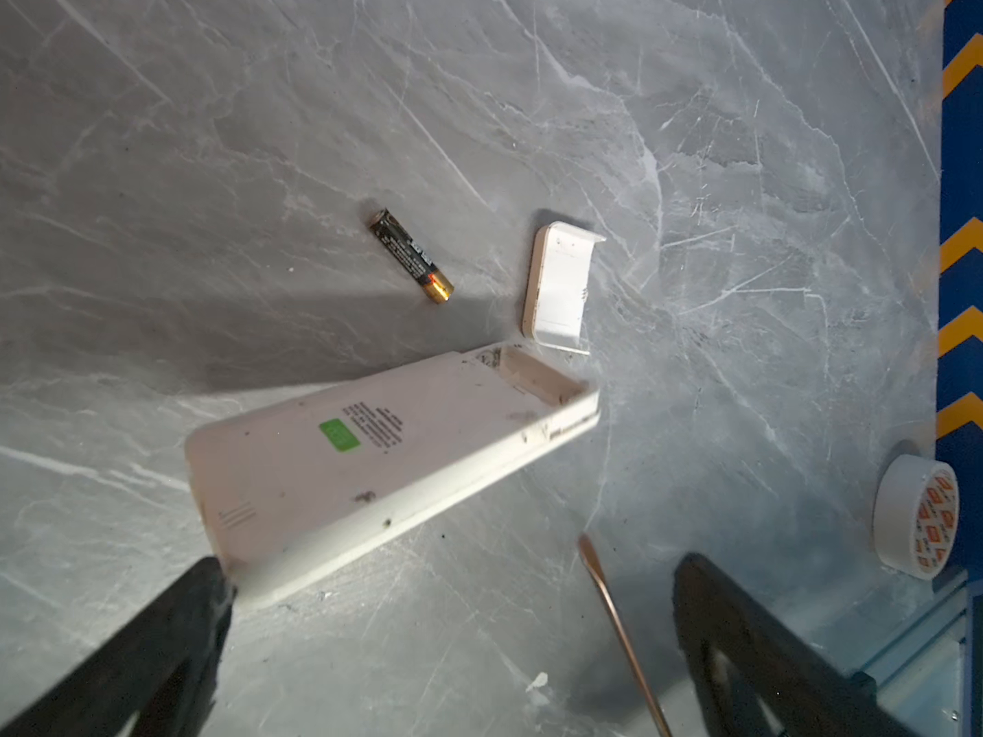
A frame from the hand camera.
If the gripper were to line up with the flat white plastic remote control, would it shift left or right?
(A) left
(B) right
(A)

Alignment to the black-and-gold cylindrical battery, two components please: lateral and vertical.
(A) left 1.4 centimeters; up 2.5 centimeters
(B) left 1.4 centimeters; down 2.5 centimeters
(A)

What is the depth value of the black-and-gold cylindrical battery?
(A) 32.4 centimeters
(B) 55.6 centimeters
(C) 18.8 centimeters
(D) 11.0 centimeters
(C)

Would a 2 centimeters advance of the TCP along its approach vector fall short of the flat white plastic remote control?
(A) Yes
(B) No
(A)

